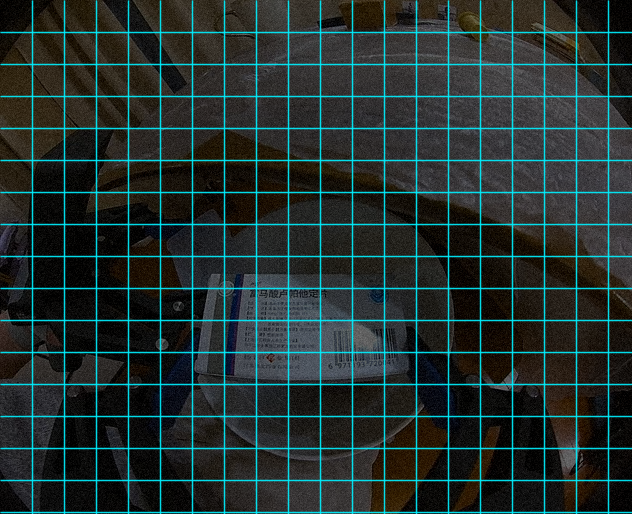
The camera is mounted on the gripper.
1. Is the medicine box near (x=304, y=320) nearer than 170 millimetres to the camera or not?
Yes.
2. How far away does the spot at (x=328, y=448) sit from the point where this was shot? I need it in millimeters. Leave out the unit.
161
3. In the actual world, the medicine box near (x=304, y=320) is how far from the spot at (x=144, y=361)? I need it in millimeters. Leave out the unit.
83
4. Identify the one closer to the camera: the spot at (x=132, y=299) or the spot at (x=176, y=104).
spot at (x=132, y=299)
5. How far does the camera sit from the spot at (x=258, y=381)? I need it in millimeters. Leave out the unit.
90
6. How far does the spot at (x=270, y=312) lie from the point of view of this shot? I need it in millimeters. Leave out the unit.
97
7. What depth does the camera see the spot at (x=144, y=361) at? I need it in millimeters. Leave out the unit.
93
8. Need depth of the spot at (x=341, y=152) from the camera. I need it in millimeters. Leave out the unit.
76
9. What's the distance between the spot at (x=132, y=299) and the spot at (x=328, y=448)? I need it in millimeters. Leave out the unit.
184
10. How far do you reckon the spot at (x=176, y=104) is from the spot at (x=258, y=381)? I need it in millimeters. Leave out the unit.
286
